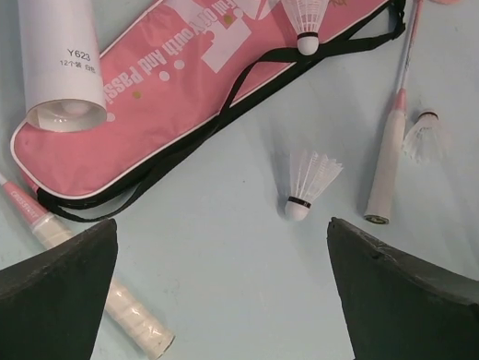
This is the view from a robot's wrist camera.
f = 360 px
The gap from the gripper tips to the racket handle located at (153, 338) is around 22.6 centimetres.
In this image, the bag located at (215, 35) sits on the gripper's left.
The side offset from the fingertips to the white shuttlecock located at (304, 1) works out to 10.0 centimetres right.
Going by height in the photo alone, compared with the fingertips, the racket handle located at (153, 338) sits lower.
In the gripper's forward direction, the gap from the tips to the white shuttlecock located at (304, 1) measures 37.6 centimetres.
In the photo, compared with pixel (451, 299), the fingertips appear higher.
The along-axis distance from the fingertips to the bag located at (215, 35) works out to 32.2 centimetres.
